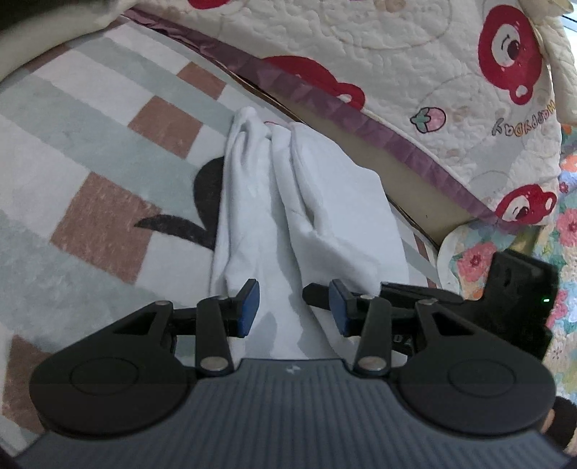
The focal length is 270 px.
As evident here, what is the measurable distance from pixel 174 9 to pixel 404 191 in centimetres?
61.3

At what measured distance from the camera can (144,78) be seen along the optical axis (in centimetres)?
24.7

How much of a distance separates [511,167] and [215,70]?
0.710 m

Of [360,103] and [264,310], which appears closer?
[264,310]

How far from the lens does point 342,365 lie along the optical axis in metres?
0.061

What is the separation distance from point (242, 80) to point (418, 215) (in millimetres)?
542

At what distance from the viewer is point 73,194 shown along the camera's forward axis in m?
0.144

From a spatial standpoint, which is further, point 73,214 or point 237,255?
point 237,255

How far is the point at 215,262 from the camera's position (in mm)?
206

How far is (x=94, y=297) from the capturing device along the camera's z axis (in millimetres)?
128

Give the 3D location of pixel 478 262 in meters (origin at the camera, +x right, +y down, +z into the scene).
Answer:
(0.625, 0.133, 0.741)

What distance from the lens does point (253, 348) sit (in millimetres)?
190

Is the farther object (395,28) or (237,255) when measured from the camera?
(395,28)

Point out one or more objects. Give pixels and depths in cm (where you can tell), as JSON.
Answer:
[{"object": "floral cloth", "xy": [566, 231]}, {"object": "bear quilt", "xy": [414, 69], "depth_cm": 38.7}, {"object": "checked rug", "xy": [108, 119], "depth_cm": 19.1}]

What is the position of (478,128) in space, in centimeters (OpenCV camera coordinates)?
(40.8, -20.6, 46.0)

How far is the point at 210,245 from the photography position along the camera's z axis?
214 millimetres

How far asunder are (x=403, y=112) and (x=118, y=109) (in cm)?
46.8

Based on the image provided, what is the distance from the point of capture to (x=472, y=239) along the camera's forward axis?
27.17 inches
